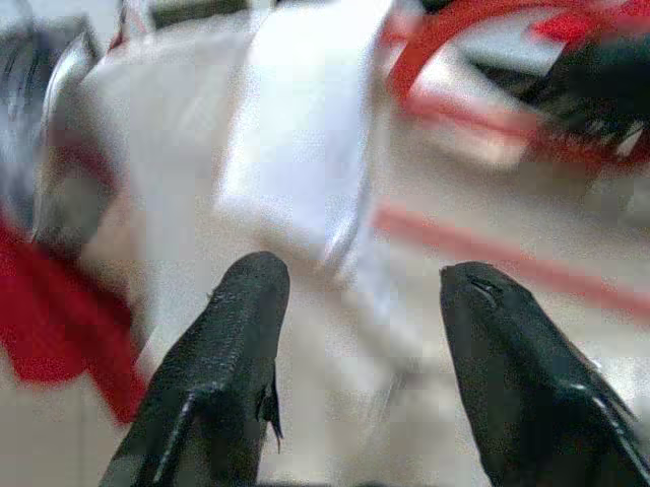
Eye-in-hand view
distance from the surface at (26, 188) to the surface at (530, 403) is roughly 50.1 cm
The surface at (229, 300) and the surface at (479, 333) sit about 4.6 cm from each other.
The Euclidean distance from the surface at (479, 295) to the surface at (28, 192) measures 48.9 cm.
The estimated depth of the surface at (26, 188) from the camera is 42.2 cm.
